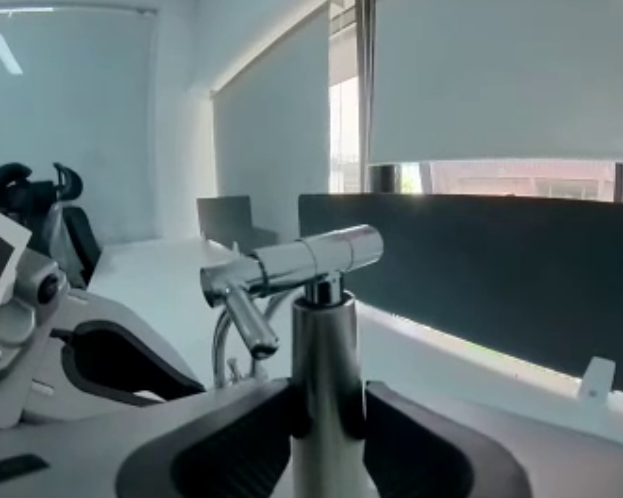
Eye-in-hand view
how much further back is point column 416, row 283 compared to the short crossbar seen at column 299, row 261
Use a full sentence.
The difference in camera distance, point column 416, row 283 minus the short crossbar seen at column 299, row 261, is 41.4 cm.
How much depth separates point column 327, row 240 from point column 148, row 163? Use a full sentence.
The extra depth of point column 148, row 163 over point column 327, row 240 is 167.7 cm.
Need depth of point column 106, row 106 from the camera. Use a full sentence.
From where the picture was taken, point column 106, row 106 is about 156.0 cm away.
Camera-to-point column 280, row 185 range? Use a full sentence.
The camera sees point column 280, row 185 at a depth of 123.2 cm.
